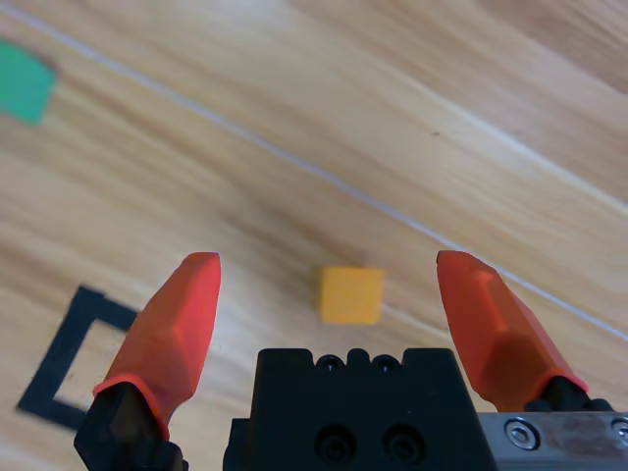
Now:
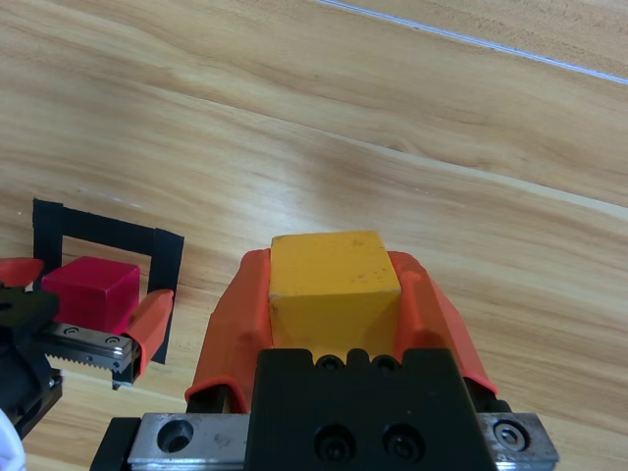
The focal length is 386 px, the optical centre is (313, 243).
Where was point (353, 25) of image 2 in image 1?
[380, 216]
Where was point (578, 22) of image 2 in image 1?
[519, 249]
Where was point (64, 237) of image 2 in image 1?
[95, 320]
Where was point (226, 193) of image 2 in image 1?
[256, 313]
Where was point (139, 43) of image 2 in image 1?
[223, 188]
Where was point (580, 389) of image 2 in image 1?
out of view
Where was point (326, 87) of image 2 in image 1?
[353, 252]
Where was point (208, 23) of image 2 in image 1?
[279, 188]
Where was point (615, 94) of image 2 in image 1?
[539, 299]
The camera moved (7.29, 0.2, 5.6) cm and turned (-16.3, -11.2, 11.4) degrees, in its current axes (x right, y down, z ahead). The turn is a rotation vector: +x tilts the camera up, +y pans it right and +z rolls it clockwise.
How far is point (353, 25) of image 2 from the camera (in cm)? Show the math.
In image 1: (380, 216)
Lens distortion: small
Corrected for the turn = (380, 216) rotated by (16.3, 11.2, -11.4) degrees = (450, 73)
Parallax in x = 450 - 353 = 97 px
Pixels from centre = 450 - 313 = 137 px
Depth = (focal length × move right - pixels from centre × move ahead) / parallax = (386 × 7.29 - 137 × 5.6) / 97 = (2813.94 - 767.2) / 97 = 2046.74 / 97 = 21.1 cm
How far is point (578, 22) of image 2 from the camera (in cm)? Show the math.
In image 1: (519, 249)
Lens distortion: small
Corrected for the turn = (519, 249) rotated by (16.3, 11.2, -11.4) degrees = (629, 71)
Parallax in x = 629 - 578 = 51 px
Pixels from centre = 629 - 313 = 316 px
Depth = (focal length × move right - pixels from centre × move ahead) / parallax = (386 × 7.29 - 316 × 5.6) / 51 = (2813.94 - 1769.6) / 51 = 1044.34 / 51 = 20.5 cm
